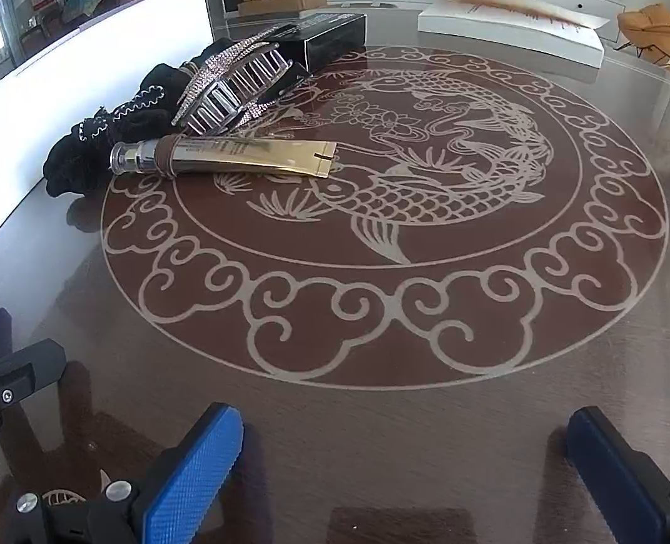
**Question:** depth check: the black carton @ column 326, row 35 beyond the spot at column 557, row 389? (Y/N)
**Answer:** Y

**Question:** What depth does the camera see the gold tube @ column 219, row 163 at (cm)?
**Answer:** 20.1 cm

**Question:** Relative to the spot at column 481, row 539, how far back does the spot at column 112, row 272 sit (cm)?
**Answer:** 9.2 cm

**Question:** which one is more distant the spot at column 187, row 267 or the spot at column 494, row 90
**Answer:** The spot at column 494, row 90

**Question:** what is distance between the spot at column 187, row 267 and the black carton @ column 326, row 35
Give it in cm.
**Answer:** 23.8 cm

